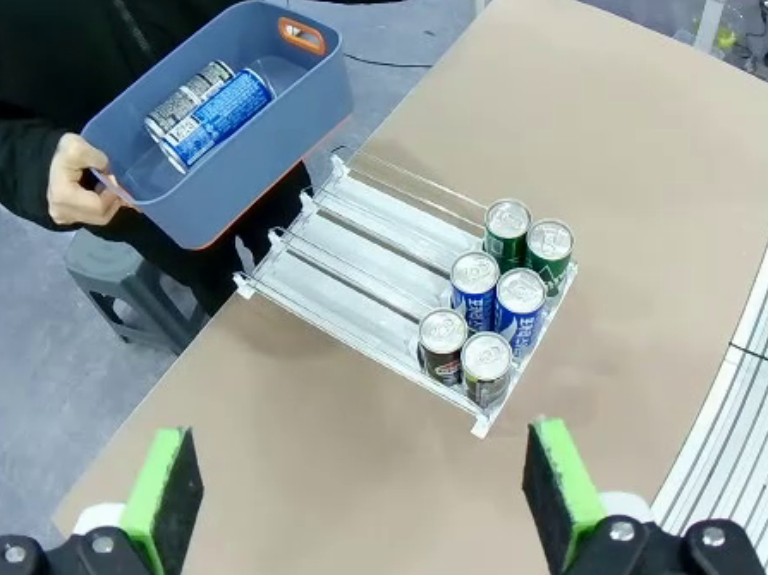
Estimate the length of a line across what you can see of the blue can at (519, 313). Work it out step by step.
Physical size ≈ 5.1 cm
Opposite edges: (496, 312), (544, 316)
Size in pixels = √((544 - 496)² + (316 - 312)²) = 48 px
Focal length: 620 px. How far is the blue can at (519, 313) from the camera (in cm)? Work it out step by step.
Depth = focal length × physical size / size in pixels = 620 × 5.1 / 48 = 65.9 cm
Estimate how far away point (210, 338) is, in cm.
80.2
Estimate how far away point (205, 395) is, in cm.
76.1
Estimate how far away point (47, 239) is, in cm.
211.0
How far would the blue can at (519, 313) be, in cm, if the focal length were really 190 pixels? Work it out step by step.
Depth = focal length × physical size / size in pixels = 190 × 5.1 / 48 = 20.2 cm
